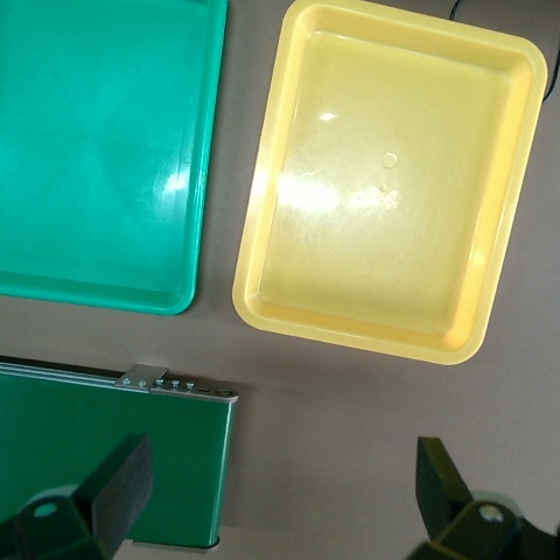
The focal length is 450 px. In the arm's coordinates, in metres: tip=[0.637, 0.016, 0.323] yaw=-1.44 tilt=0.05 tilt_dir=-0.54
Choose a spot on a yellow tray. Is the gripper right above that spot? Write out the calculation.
Yellow tray: pixel (401, 113)
Going straight down, the gripper lands at: (295, 316)
Gap right in the image ≈ 0.113 m
Gap up in the image ≈ 0.209 m
Image right, in the arm's axes = (cos(yaw), sin(yaw)) = (cos(-1.44), sin(-1.44)) = (0.130, -0.991)
Image up, in the arm's axes = (-sin(yaw), cos(yaw)) = (0.991, 0.130)
Move = gap right × image right + gap up × image up = 0.113 × (0.130, -0.991) + 0.209 × (0.991, 0.130) = (0.222, -0.085) m
Target = tip + move = (0.637, 0.016) + (0.222, -0.085) = (0.859, -0.069) m
Length of the move = √(0.222² + (-0.085)²) = 0.238 m
Lined up (within 0.02 m)? 0.238 ≥ 0.02, so no
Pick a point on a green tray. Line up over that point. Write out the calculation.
Green tray: pixel (83, 99)
Going straight down, the gripper lands at: (295, 316)
Gap right in the image ≈ -0.214 m
Gap up in the image ≈ 0.225 m
Image right, in the arm's axes = (cos(yaw), sin(yaw)) = (cos(-1.44), sin(-1.44)) = (0.130, -0.991)
Image up, in the arm's axes = (-sin(yaw), cos(yaw)) = (0.991, 0.130)
Move = gap right × image right + gap up × image up = -0.214 × (0.130, -0.991) + 0.225 × (0.991, 0.130) = (0.195, 0.241) m
Target = tip + move = (0.637, 0.016) + (0.195, 0.241) = (0.832, 0.257) m
Length of the move = √(0.195² + 0.241²) = 0.310 m
Lined up already (within 0.02 m)? 0.310 ≥ 0.02, so no
